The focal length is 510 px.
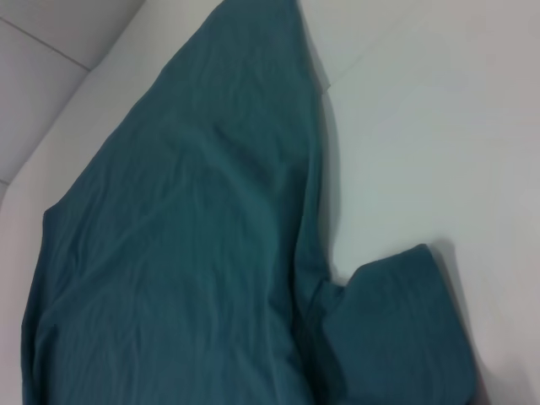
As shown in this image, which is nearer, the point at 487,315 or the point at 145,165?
the point at 487,315

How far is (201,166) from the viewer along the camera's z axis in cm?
47.6

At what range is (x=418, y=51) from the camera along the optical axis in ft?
1.037

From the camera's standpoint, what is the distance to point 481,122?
0.260 metres

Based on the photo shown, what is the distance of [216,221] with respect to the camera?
1.371 ft

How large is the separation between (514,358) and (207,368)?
206 millimetres

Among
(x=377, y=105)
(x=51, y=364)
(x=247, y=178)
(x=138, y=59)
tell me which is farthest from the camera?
(x=138, y=59)

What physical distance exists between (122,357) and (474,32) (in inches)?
14.51

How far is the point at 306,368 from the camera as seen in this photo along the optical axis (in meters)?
0.278

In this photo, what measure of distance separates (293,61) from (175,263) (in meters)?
0.198

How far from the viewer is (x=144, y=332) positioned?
0.434 metres

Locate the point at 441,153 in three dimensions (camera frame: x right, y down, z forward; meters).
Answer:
(0.088, -0.027, 0.271)

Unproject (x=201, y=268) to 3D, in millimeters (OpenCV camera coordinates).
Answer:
(-58, 51, 406)

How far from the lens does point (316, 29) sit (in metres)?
0.419

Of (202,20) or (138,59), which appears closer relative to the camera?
(202,20)

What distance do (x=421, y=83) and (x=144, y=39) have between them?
59.7 cm

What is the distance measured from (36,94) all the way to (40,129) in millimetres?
93

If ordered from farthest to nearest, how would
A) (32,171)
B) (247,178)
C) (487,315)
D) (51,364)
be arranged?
1. (32,171)
2. (51,364)
3. (247,178)
4. (487,315)

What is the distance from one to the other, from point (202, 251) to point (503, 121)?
248mm

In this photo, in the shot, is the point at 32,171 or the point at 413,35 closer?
the point at 413,35

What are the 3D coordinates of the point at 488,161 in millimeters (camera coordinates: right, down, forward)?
(103, -21, 248)

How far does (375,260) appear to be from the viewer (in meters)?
0.277

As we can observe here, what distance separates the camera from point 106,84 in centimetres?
86.0
